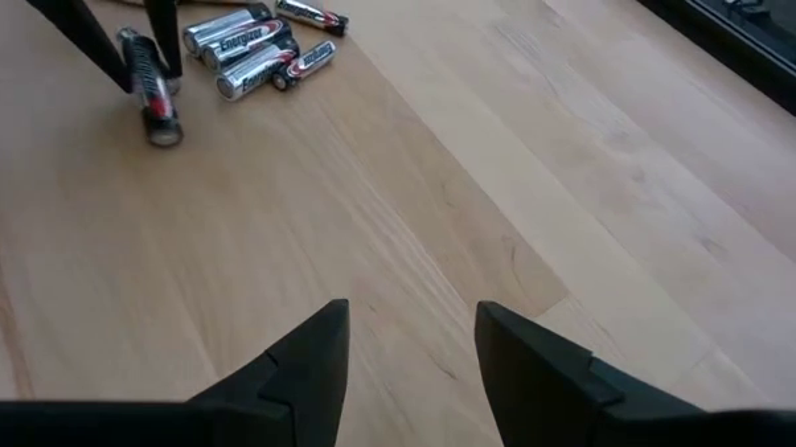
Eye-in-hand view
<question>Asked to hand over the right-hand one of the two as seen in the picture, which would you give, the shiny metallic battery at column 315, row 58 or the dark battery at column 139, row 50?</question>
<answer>The shiny metallic battery.</answer>
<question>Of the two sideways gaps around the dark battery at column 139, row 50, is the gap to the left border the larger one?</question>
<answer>No.</answer>
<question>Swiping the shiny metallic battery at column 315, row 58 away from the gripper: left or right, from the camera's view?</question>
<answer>Left.</answer>
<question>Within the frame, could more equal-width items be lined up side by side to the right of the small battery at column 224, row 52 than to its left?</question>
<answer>Yes.</answer>
